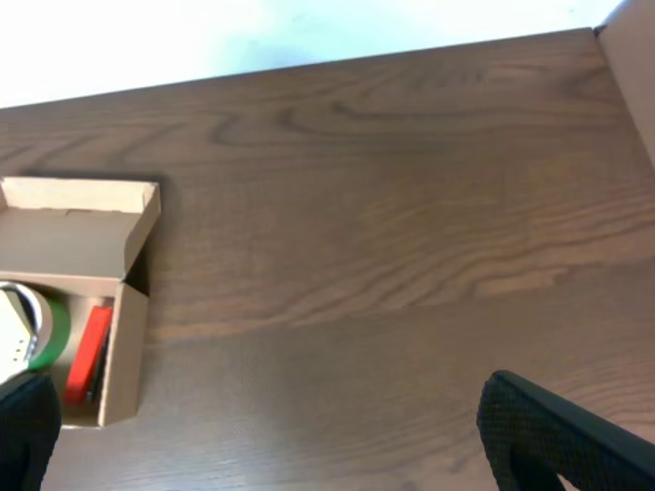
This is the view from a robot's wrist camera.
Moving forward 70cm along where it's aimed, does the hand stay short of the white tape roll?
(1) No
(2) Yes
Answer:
1
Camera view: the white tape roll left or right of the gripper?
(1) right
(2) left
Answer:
2
